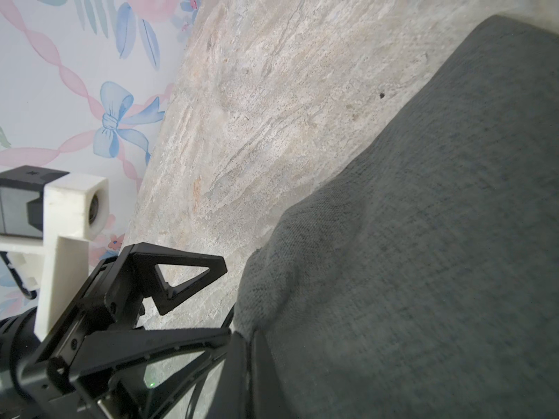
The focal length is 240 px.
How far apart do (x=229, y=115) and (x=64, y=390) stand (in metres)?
0.309

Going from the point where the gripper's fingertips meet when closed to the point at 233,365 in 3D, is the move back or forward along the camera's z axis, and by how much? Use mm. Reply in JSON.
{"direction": "back", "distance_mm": 23}

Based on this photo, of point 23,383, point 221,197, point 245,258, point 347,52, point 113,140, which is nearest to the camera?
point 23,383

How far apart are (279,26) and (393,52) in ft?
0.520

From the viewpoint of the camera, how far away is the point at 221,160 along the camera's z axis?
1.063 ft

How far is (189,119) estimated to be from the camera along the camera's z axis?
0.403 meters

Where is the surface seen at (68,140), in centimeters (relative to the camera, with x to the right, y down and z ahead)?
(-41.1, -12.6, 41.1)

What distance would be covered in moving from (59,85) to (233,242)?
42.5cm

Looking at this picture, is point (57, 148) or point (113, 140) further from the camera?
point (113, 140)

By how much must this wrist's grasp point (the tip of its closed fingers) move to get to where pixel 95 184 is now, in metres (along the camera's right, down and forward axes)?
(-0.095, -0.064, 0.029)

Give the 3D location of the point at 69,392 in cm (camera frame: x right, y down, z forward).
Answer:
(-10.9, 8.9, 11.0)

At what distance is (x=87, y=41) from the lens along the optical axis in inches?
15.07

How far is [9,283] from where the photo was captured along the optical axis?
0.433 metres

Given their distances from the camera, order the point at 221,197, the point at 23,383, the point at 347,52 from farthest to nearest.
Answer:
the point at 221,197 → the point at 347,52 → the point at 23,383

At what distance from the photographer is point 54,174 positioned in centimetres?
12.3

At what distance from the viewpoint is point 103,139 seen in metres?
0.452

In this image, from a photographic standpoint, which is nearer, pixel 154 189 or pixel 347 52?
pixel 347 52

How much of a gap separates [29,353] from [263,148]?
24.8 cm

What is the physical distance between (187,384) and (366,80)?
10.24 inches

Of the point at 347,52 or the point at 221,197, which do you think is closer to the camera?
the point at 347,52

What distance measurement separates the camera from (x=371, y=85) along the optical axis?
0.213m

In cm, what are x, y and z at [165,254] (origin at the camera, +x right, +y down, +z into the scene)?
(-9.6, 3.4, 18.5)

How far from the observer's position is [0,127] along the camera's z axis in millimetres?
339

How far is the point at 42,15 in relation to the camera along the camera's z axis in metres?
0.333

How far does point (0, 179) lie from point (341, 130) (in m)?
0.236

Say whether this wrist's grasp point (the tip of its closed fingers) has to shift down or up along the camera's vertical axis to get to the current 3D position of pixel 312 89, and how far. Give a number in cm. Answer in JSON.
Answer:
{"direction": "up", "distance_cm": 16.7}

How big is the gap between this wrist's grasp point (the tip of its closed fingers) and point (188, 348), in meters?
0.056
